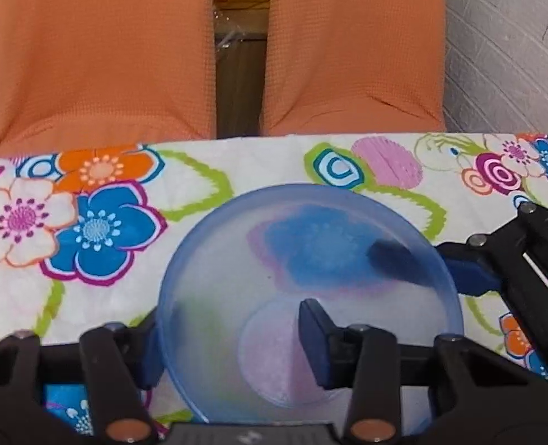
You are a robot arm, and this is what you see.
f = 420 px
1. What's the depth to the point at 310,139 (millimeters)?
302 millimeters
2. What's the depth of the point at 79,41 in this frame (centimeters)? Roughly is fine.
54 centimeters
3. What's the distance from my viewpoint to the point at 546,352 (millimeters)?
106 millimeters
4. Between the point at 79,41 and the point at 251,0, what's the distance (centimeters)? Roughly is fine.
52 centimeters
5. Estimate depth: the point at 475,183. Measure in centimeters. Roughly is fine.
31 centimeters
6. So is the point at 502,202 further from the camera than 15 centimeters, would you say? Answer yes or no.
yes
